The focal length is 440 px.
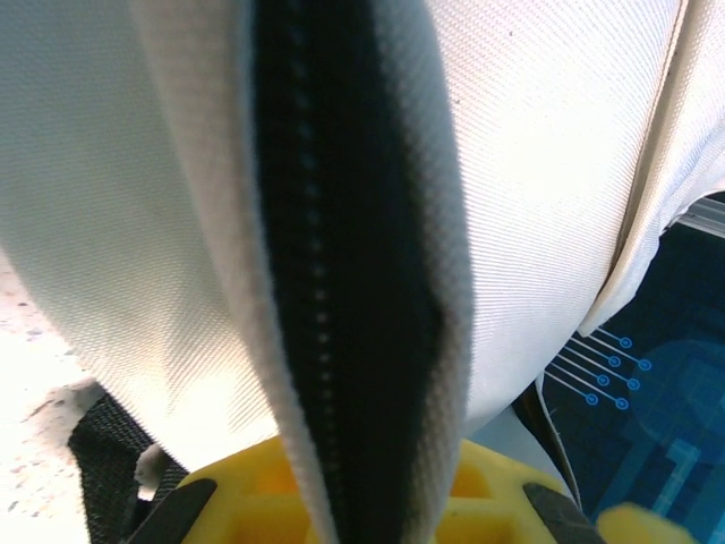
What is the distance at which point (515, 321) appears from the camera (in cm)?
15.4

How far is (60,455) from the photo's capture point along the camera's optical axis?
0.12 metres

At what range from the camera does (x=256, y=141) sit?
4.9 cm

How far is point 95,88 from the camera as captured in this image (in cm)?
8.4

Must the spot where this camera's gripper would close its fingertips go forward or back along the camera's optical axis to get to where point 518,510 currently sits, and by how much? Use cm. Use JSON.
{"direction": "back", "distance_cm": 3.7}

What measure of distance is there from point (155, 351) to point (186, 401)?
0.02m

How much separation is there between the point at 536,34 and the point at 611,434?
0.76 m

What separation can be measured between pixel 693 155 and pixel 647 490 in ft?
2.29

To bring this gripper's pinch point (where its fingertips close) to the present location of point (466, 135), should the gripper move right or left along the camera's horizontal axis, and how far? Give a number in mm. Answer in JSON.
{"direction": "right", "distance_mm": 23}

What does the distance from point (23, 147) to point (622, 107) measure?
14.6 centimetres

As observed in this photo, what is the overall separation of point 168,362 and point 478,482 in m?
0.08

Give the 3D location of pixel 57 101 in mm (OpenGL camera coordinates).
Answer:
(-58, 32, -83)

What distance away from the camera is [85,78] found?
0.08 meters

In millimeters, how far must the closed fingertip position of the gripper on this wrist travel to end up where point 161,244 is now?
60

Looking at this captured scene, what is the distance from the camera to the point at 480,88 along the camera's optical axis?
0.323 ft

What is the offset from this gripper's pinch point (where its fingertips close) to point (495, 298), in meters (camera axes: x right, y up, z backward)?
(0.041, 0.026, -0.046)

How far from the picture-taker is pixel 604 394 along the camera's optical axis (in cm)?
71.8

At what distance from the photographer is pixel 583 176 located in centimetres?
13.2

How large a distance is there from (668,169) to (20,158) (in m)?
0.18

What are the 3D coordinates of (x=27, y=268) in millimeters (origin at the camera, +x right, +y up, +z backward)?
(-70, 1, -91)

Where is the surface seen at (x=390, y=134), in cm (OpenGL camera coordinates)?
(0.3, 1.6, -5.2)

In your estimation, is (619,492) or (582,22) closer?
(582,22)

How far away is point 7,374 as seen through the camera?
0.10 m

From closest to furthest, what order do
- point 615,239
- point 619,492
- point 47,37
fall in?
point 47,37, point 615,239, point 619,492

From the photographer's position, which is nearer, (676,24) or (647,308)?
(676,24)

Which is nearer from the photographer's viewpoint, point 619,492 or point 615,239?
point 615,239

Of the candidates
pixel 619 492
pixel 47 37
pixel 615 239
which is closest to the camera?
pixel 47 37
